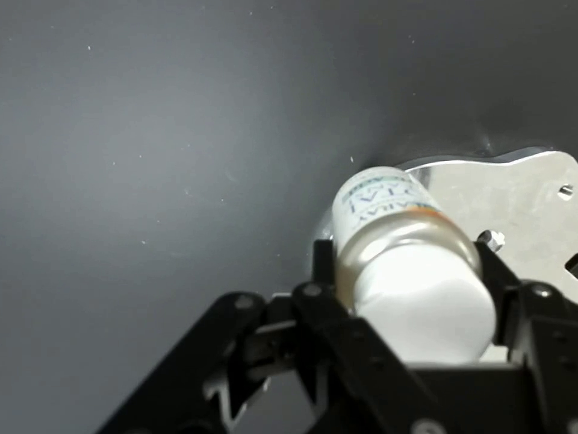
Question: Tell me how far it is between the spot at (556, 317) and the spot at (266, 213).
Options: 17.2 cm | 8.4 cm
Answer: 17.2 cm

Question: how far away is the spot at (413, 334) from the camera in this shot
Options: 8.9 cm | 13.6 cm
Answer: 13.6 cm

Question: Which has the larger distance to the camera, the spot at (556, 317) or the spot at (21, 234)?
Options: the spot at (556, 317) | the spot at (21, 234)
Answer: the spot at (21, 234)

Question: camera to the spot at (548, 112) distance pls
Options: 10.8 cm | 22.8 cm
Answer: 22.8 cm

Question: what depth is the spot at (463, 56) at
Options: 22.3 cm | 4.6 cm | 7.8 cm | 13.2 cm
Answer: 22.3 cm

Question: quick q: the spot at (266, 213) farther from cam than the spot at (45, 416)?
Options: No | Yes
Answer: No

